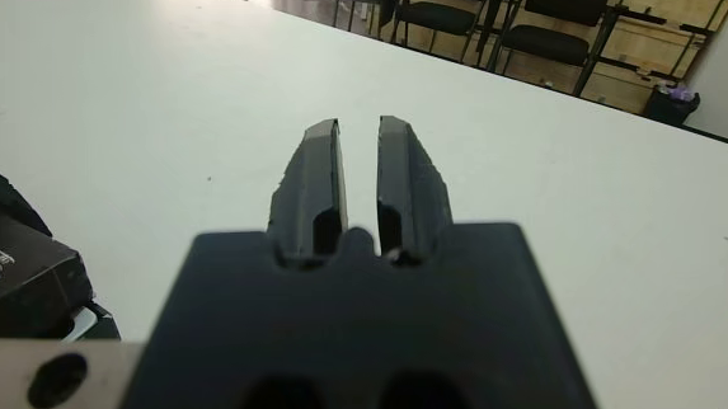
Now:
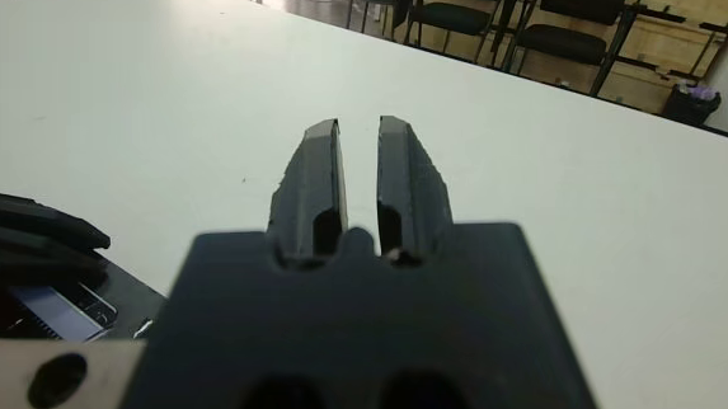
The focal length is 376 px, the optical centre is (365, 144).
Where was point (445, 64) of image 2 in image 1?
[431, 63]
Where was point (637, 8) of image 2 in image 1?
[619, 9]
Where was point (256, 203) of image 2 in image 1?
[222, 202]
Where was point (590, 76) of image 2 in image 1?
[573, 77]
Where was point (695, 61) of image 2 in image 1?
[675, 62]
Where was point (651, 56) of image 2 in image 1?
[632, 57]
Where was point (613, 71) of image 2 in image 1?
[595, 72]
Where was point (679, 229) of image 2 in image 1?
[653, 227]
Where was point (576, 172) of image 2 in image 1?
[553, 169]
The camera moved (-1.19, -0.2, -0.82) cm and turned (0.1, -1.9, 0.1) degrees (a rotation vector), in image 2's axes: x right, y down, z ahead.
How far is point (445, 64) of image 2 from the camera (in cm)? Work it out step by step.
Match in image 1: (431, 63)
Lens distortion: small
Without the rotation = (431, 63) rotated by (-0.1, 1.9, -0.1) degrees = (444, 63)
Shift in x = 444 - 445 = -1 px, too small to triangulate
Depth by eye ≈ 59.9 cm
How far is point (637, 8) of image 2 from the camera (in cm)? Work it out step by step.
Match in image 1: (619, 9)
Lens distortion: small
Without the rotation = (619, 9) rotated by (-0.1, 1.9, -0.1) degrees = (637, 6)
Shift in y = 6 - 8 = -2 px, too small to triangulate
Depth by eye ≈ 229.7 cm
